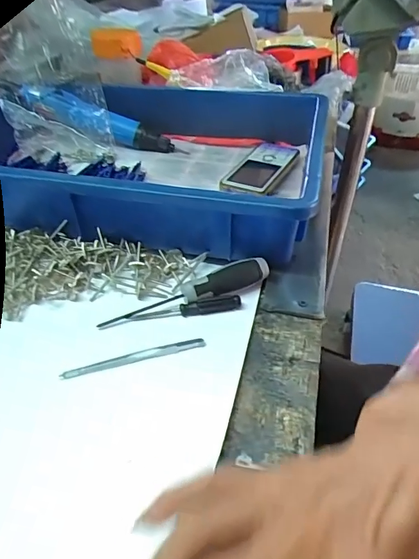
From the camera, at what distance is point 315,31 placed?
1.58 meters

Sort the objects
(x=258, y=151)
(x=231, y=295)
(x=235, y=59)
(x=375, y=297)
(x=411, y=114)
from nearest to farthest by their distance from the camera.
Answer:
(x=231, y=295) < (x=258, y=151) < (x=235, y=59) < (x=375, y=297) < (x=411, y=114)

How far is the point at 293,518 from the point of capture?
0.15m

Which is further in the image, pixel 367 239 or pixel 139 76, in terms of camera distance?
pixel 367 239

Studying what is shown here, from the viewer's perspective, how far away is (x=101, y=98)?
57.7 centimetres

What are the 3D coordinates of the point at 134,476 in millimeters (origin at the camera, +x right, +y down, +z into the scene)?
(-68, 179, 388)

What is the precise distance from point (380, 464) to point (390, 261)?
154.9cm

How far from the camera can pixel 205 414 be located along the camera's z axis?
39.9 cm

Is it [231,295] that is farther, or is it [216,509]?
[231,295]

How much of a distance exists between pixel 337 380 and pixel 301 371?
74 millimetres

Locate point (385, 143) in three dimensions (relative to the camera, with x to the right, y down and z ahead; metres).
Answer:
(1.049, -0.809, 2.535)

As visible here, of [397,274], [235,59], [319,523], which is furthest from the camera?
[397,274]

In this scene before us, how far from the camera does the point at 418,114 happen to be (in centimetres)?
244.4

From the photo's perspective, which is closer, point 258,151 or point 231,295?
point 231,295

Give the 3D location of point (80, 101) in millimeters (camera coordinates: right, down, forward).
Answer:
(-177, -245, 586)

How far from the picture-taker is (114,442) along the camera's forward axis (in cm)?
39.6

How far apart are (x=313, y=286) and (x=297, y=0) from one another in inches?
62.94

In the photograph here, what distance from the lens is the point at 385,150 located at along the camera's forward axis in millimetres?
2529

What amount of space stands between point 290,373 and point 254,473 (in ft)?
0.43

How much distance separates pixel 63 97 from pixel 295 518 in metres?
0.60

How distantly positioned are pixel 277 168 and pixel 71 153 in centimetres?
28.5

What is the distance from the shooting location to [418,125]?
8.131ft

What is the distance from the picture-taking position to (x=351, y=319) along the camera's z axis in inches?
51.86
